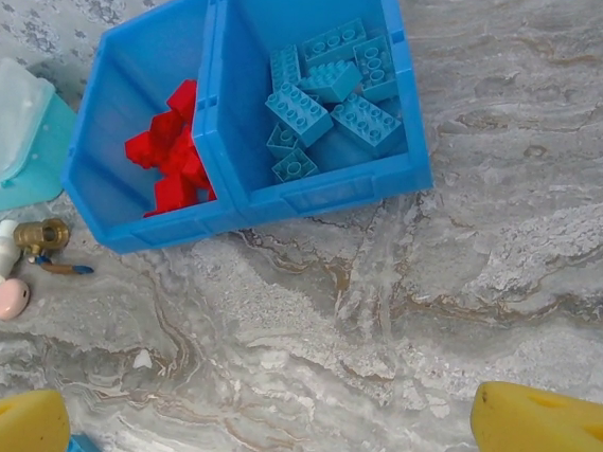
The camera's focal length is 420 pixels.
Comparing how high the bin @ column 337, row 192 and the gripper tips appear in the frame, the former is higher.
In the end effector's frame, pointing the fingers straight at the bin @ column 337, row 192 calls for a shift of 5.6 cm right and 2.5 cm down.
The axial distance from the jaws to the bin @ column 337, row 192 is 24.1 cm.
